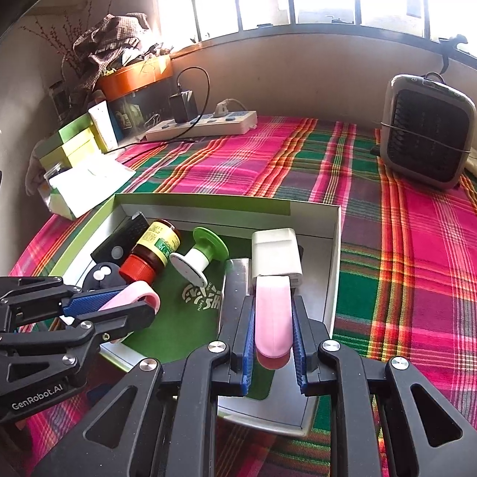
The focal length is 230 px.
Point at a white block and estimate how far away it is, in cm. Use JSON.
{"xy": [275, 252], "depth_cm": 15.1}
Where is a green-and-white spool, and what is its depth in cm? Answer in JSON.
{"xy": [198, 257], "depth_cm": 14.8}
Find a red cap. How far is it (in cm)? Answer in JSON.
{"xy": [138, 269], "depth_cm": 14.6}
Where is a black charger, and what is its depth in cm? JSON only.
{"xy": [183, 107], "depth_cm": 37.3}
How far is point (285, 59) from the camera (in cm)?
36.7
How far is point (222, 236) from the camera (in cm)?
19.5
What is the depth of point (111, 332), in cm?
9.6
